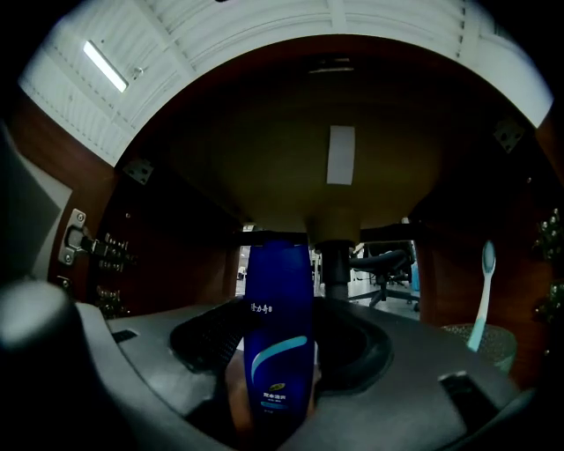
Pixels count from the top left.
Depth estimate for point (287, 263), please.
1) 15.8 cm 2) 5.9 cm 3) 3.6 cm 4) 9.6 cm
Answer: 4
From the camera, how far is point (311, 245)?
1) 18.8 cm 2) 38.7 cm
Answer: 1
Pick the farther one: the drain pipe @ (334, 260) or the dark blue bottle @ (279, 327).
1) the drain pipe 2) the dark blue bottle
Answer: 1
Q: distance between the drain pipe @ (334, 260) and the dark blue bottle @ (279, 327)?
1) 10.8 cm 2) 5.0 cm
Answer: 1
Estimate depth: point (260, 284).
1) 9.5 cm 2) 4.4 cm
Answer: 1
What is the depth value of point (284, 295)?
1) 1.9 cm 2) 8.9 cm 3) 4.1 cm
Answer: 2
